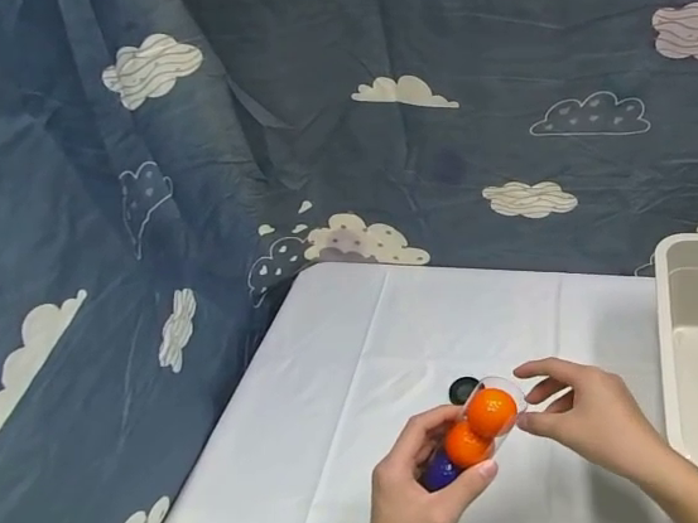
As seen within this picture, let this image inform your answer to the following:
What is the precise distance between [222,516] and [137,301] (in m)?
0.28

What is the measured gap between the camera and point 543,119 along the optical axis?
666 millimetres

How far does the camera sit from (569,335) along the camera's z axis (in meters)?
0.79

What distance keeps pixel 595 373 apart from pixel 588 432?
0.06m

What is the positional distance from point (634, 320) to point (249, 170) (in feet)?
1.84

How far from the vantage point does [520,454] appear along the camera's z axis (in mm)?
703

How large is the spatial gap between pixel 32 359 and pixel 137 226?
0.21 metres

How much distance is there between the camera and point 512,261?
895 millimetres

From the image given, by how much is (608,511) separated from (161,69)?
2.323 ft

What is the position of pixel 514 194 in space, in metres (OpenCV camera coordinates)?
(0.214, -0.097, 0.773)

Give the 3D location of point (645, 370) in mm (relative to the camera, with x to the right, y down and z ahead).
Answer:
(369, 156, 726)

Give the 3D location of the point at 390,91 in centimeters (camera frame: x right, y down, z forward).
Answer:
(4.7, -22.5, 72.0)

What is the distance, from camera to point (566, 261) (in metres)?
0.85

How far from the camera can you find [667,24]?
1.779 feet

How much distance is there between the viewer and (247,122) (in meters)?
0.79

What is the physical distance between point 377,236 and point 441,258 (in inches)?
3.99

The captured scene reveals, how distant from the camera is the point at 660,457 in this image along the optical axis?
44.9cm

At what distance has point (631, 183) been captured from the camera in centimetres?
70.8
